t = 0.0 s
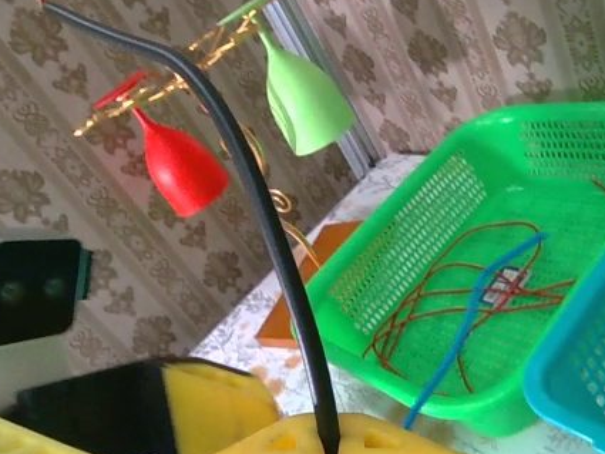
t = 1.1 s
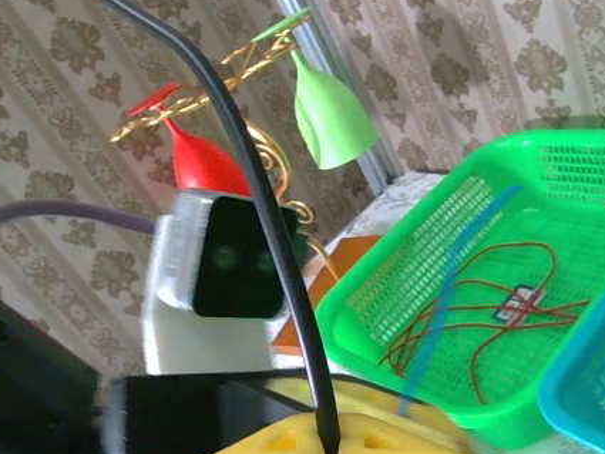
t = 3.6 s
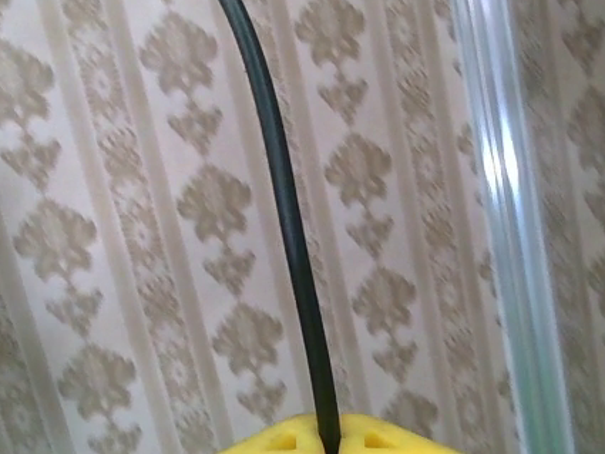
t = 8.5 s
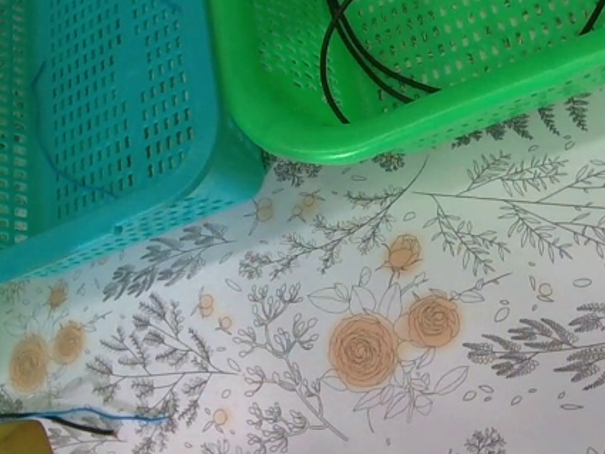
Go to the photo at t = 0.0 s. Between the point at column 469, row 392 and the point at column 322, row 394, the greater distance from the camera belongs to the point at column 469, row 392.
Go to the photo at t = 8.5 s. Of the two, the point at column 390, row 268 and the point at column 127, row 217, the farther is the point at column 390, row 268.
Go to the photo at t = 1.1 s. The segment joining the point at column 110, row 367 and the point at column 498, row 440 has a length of 55.9 cm.
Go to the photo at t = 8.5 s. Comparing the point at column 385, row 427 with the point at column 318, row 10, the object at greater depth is the point at column 318, row 10.
